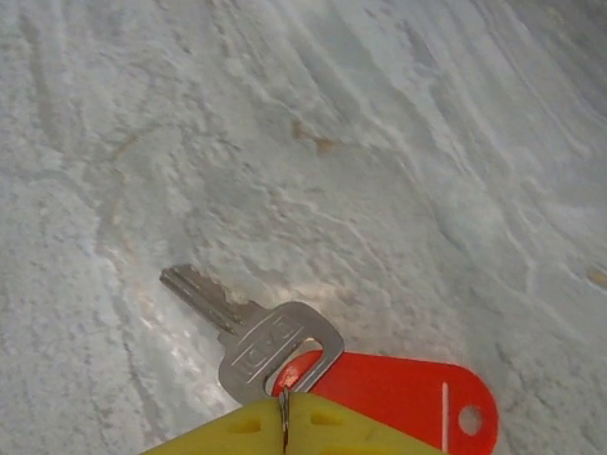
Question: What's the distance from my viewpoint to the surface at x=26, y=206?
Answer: 14.1 cm

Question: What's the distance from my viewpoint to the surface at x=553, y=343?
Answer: 10.9 cm

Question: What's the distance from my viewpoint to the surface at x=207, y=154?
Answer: 13.1 cm

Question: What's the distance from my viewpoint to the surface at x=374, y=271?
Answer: 11.8 cm

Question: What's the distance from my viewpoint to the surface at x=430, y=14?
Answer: 12.3 cm

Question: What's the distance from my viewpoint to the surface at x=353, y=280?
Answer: 11.9 cm

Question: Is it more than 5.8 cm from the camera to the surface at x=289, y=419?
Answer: Yes

